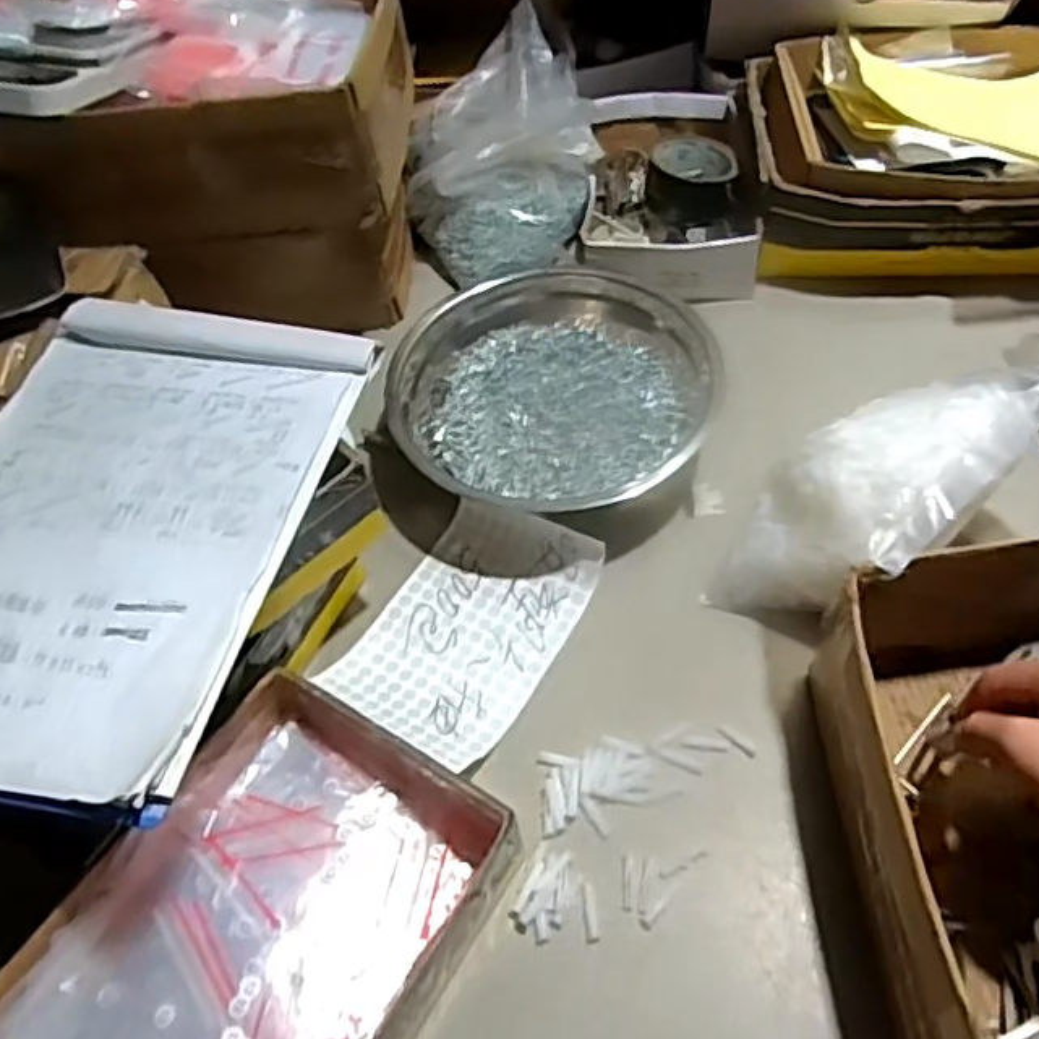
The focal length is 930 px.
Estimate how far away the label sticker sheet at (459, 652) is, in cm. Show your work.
Endpoints: (537, 515), (391, 734)
Real span ≈ 17.9 cm
Span in pixels = √((537 - 391)² + (734 - 515)²) = 263 px
Distance = focal length × real span / span in pixels = 930 × 17.9 / 263 = 63.3 cm
